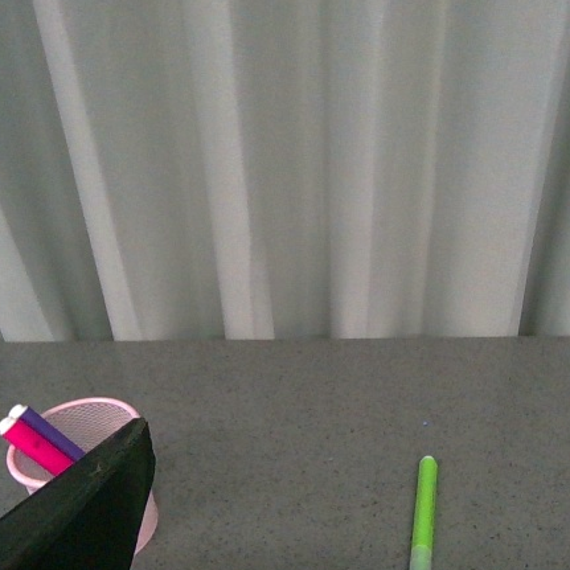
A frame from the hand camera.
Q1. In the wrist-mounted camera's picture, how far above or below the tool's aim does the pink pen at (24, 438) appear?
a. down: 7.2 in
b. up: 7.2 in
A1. a

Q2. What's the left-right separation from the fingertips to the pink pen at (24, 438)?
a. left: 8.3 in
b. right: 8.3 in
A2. a

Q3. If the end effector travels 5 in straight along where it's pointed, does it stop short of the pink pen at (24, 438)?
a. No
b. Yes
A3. b

